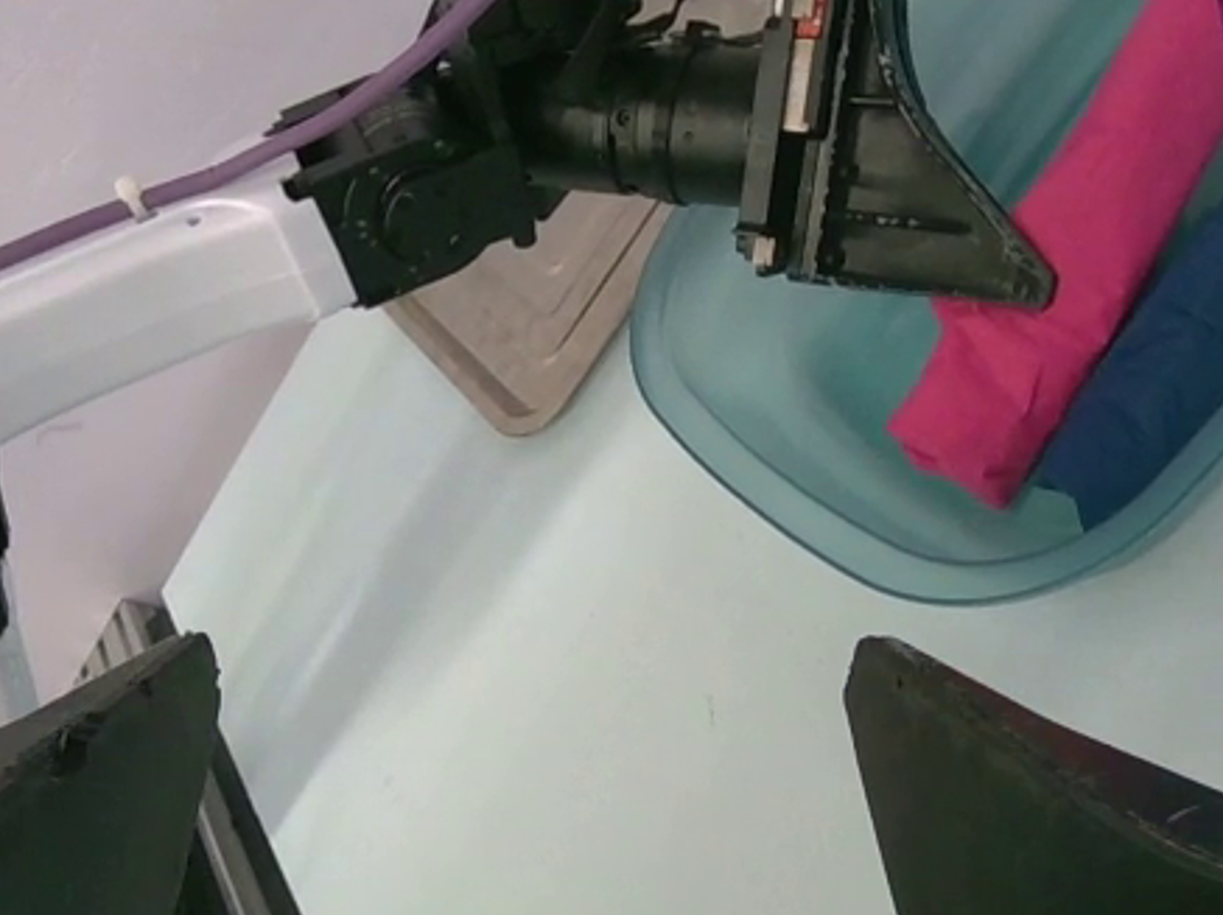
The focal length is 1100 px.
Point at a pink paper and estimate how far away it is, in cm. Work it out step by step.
Position in the image: (1006, 373)
Edges: (1054, 161), (1169, 231)
Size in the image = √((1169 − 1054)² + (231 − 161)²) = 135 px
Physical size ≈ 4.4 cm
Distance = focal length × physical size ÷ size in the image = 1100 × 4.4 ÷ 135 = 35.9 cm
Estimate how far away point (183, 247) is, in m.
0.390
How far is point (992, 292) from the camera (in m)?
0.372
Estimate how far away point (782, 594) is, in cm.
45.7
